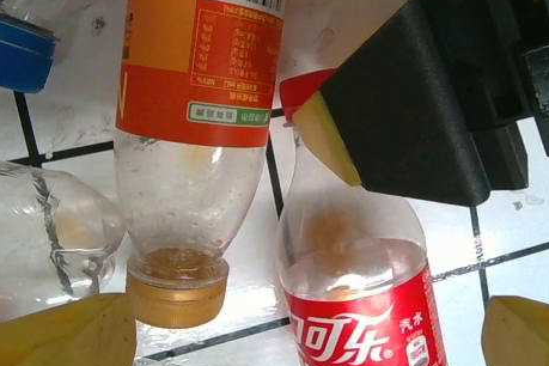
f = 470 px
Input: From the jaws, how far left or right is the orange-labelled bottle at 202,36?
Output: Left 1.3 inches
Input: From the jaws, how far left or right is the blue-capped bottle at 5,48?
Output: Left 4.0 inches
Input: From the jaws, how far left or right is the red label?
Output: Right 0.9 inches
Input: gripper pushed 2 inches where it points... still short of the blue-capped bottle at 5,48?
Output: Yes
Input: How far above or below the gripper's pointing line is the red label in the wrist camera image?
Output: Down 2.8 inches
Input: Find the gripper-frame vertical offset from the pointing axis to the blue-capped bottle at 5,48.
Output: Up 1.2 inches
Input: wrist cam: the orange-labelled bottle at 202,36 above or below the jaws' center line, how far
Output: Up 1.4 inches
